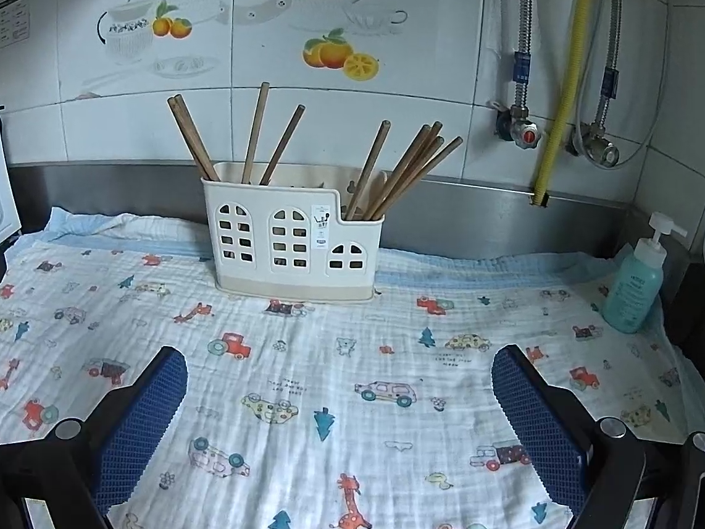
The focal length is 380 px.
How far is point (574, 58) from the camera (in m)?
0.377
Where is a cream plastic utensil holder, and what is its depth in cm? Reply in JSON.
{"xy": [281, 239], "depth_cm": 40.1}
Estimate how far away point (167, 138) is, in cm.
51.9
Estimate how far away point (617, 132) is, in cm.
45.0
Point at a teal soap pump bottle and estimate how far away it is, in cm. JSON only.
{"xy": [634, 290], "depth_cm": 37.2}
